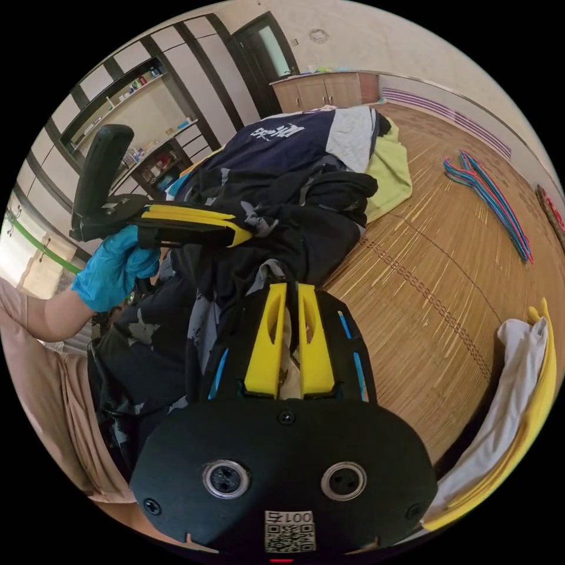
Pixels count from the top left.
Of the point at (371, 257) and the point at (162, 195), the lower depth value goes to the point at (371, 257).
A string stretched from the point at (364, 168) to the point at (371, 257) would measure 20.7cm.
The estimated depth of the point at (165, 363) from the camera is 20.3cm.
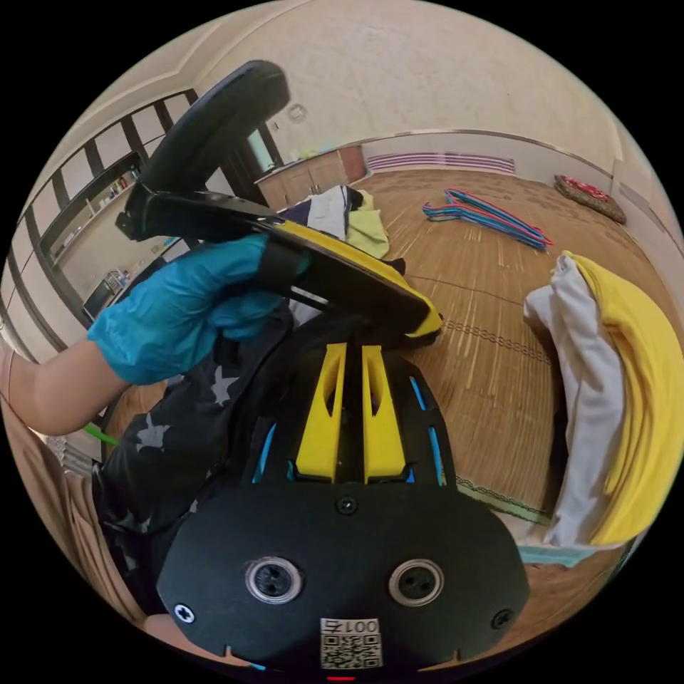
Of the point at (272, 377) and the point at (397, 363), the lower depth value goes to the point at (397, 363).
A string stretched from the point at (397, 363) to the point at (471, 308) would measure 22.3cm.
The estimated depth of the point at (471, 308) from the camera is 24.7cm.
